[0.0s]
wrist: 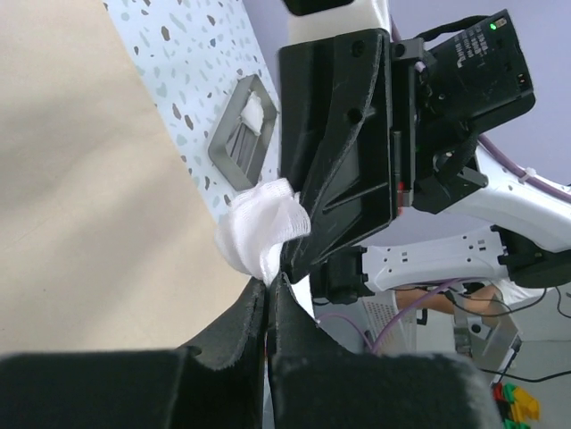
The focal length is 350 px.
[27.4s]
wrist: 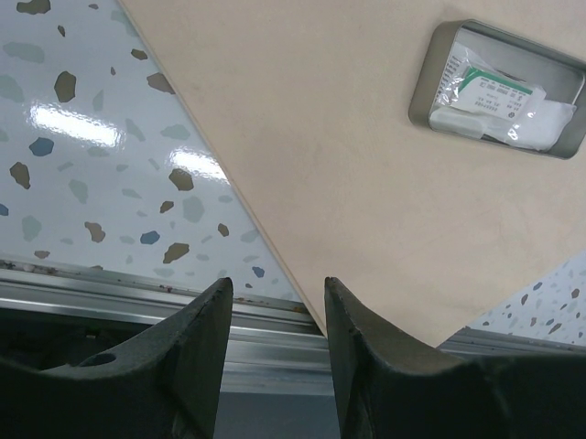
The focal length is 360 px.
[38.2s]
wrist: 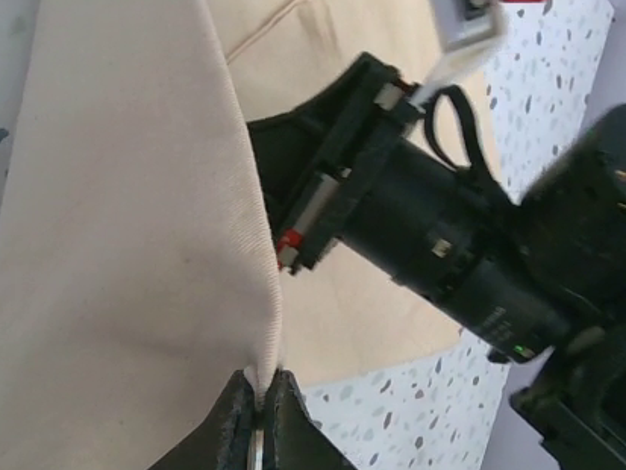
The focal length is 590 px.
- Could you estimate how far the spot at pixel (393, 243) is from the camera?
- The spot at pixel (393, 243) sits about 26.0 cm away.
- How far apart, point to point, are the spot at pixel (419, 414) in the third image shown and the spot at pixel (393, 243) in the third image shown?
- approx 49.1 cm
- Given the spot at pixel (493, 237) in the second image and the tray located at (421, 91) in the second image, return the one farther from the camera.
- The more distant is the spot at pixel (493, 237) in the second image.
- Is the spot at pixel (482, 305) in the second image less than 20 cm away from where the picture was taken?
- no
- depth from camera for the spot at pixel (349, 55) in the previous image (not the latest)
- Close to 28.3 cm.
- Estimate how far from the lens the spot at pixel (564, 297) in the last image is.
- The spot at pixel (564, 297) in the last image sits about 23.2 cm away.
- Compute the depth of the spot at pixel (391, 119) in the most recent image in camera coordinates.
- Maybe 24.0 cm.
